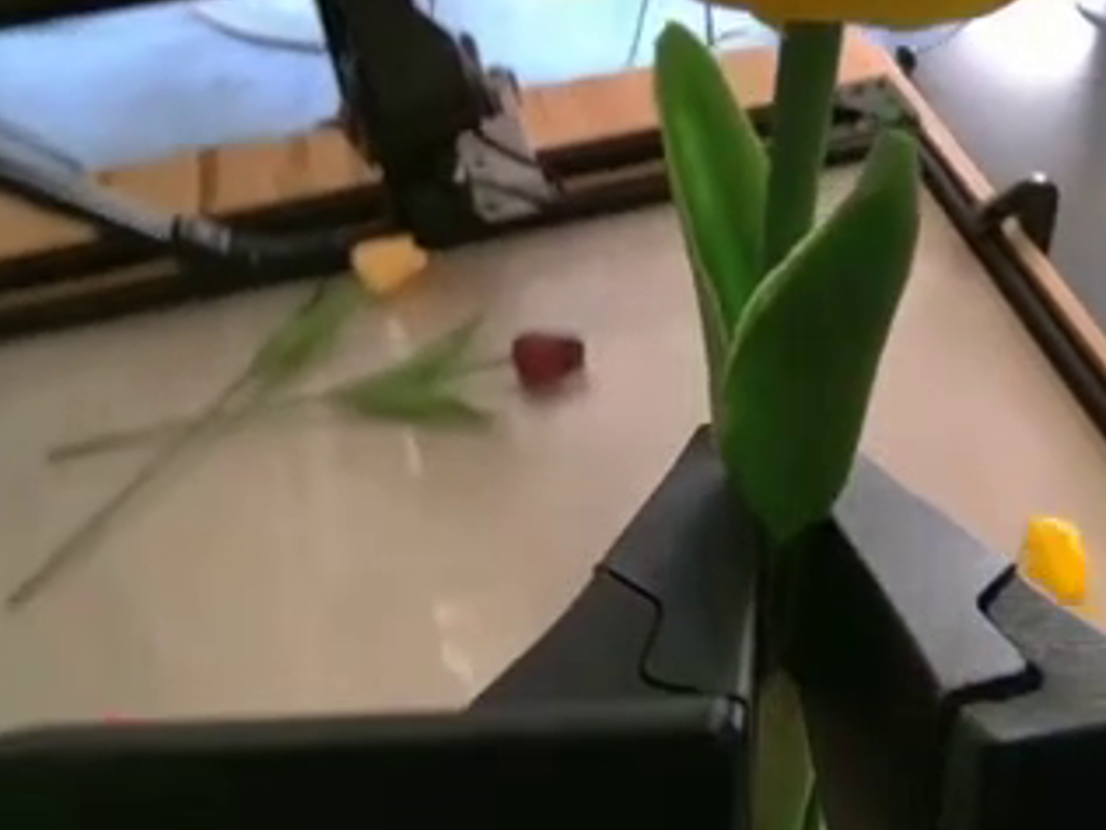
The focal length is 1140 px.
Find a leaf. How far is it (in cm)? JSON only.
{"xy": [817, 320], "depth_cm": 8.8}
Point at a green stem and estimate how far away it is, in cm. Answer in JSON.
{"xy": [810, 57], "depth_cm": 9.4}
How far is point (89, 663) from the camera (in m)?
0.596
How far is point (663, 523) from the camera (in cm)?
8.2
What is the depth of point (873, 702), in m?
0.073
